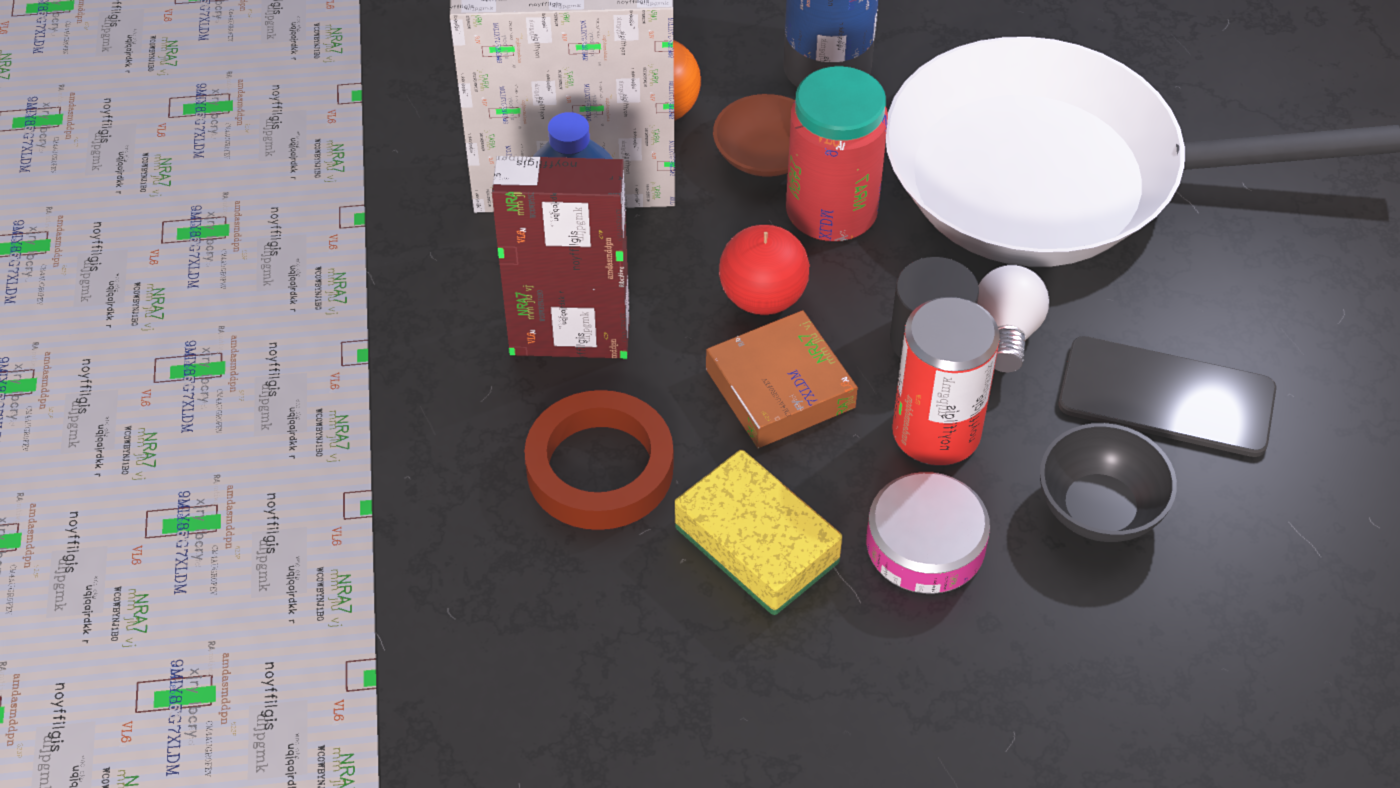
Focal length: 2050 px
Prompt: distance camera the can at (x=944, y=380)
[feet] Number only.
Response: 4.7

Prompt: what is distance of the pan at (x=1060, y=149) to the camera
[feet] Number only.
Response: 5.6

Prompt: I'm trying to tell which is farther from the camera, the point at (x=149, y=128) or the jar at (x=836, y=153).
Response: point at (x=149, y=128)

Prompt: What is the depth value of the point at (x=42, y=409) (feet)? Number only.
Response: 8.4

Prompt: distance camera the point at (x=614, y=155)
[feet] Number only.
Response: 5.3

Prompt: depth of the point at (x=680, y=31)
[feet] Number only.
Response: 5.9

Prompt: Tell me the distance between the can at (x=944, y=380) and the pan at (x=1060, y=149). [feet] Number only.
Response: 1.2

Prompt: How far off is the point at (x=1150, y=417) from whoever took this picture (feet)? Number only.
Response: 5.0

